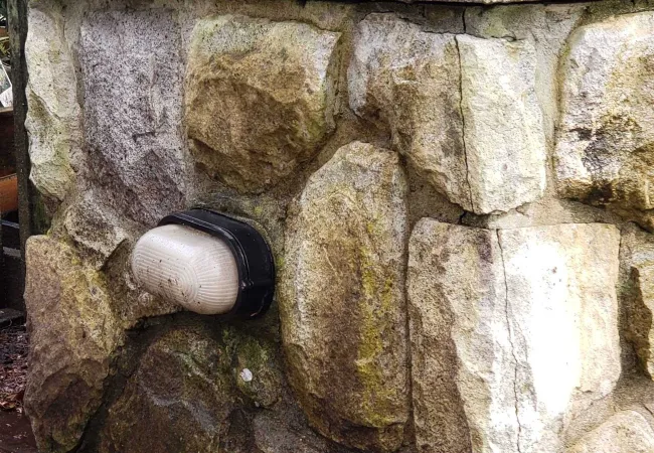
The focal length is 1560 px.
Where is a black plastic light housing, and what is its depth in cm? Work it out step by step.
Pixel: (243, 256)
Edges: (201, 208), (271, 303)
Size in pixels = sqrt((271 - 201)**2 + (303 - 208)**2) = 118 px
Physical size ~ 15.8 cm
Distance = focal length * physical size / size in pixels = 1560 * 15.8 / 118 = 208.9 cm
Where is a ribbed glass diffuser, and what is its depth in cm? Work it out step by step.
Pixel: (187, 269)
Edges: (136, 244), (237, 293)
Size in pixels = sqrt((237 - 136)**2 + (293 - 244)**2) = 112 px
Physical size ~ 15.2 cm
Distance = focal length * physical size / size in pixels = 1560 * 15.2 / 112 = 211.7 cm
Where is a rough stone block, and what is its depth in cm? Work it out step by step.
Pixel: (349, 299)
Edges: (349, 145), (349, 444)
Size in pixels = 444 - 145 = 299 px
Physical size ~ 38.2 cm
Distance = focal length * physical size / size in pixels = 1560 * 38.2 / 299 = 199.3 cm
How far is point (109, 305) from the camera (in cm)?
240.7
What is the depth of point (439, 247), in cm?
188.5
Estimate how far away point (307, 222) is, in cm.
203.6
